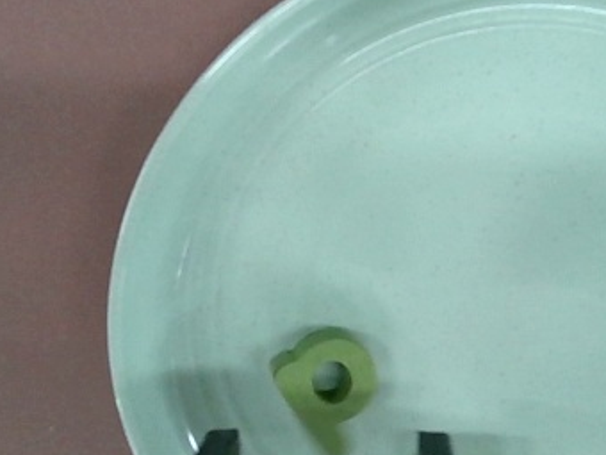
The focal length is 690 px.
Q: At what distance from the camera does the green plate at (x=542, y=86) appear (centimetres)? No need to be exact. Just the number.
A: 16
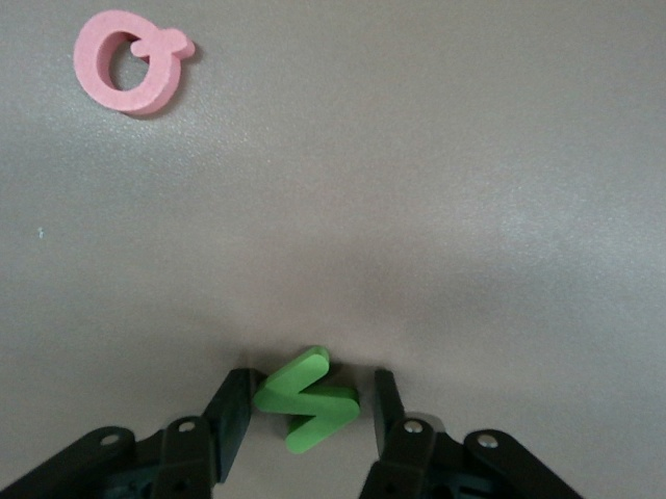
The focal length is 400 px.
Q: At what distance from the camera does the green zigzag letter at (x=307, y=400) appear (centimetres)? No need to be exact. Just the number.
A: 15
